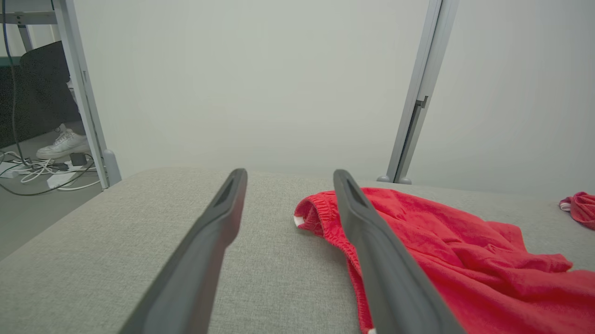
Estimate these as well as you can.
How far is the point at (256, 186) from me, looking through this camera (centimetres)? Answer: 41.1 cm
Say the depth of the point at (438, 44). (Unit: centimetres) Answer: 59.0 cm
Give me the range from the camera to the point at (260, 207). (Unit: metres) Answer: 0.347 m
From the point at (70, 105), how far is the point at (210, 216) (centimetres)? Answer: 199.0 cm
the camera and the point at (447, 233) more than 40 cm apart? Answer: no
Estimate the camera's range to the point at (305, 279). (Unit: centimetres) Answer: 23.6 cm
